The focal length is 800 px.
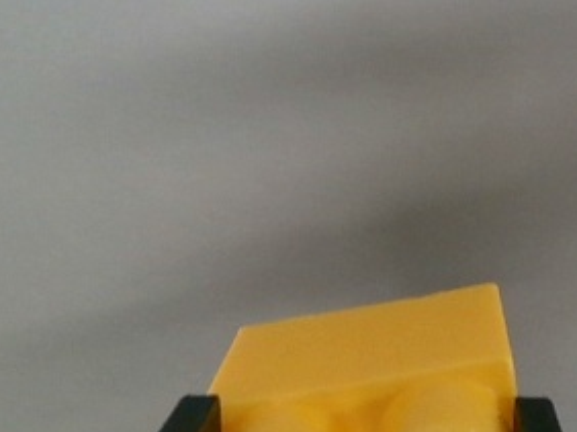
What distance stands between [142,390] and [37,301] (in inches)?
2.08

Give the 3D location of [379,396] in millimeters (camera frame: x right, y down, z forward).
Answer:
(18, 35, 159)

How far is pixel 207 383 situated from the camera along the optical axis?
0.329 metres

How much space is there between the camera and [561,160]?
280 millimetres

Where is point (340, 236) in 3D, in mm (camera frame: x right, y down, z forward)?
(20, 7, 300)

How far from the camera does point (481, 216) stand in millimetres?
291

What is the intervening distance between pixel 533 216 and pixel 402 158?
54 mm

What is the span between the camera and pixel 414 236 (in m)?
0.297

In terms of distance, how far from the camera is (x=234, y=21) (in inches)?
10.82

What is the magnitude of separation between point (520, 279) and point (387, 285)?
5.1 cm

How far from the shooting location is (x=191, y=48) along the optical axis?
280mm

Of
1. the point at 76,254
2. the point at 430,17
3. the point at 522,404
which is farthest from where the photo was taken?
the point at 76,254

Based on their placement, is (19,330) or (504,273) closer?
(504,273)

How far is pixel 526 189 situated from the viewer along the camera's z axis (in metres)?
0.285

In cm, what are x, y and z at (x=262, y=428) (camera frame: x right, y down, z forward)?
(-0.4, 4.0, 15.8)

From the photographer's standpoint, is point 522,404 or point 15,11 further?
point 15,11

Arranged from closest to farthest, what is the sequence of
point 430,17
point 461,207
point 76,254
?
point 430,17, point 461,207, point 76,254

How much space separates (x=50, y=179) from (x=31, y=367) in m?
0.079

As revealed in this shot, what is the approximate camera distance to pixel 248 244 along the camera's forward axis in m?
0.305

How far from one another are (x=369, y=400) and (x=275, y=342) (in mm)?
32

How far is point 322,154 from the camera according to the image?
0.947 ft

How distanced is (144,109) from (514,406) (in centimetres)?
18.4
